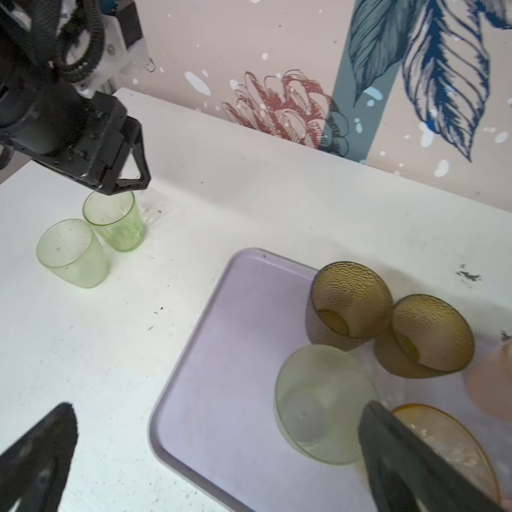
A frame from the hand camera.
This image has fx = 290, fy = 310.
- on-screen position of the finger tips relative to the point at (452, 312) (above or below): below
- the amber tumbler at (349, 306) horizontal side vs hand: right
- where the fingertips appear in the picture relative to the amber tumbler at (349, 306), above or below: below
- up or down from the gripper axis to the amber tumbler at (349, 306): down
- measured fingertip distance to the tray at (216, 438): 26.0 cm
